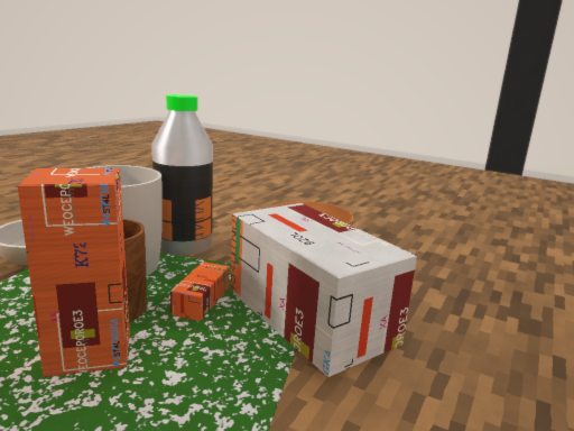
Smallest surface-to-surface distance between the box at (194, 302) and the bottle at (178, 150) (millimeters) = 68
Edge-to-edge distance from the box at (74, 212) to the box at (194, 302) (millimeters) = 35
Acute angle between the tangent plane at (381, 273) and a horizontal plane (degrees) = 90
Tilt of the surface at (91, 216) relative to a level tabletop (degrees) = 90
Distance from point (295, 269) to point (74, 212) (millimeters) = 139
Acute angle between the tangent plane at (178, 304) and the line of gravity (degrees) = 0
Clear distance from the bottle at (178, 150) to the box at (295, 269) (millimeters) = 90
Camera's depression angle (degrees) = 18
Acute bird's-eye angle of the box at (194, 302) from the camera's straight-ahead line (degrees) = 14
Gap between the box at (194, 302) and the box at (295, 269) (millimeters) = 3
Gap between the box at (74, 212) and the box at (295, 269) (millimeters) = 92
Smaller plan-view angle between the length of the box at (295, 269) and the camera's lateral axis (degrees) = 55
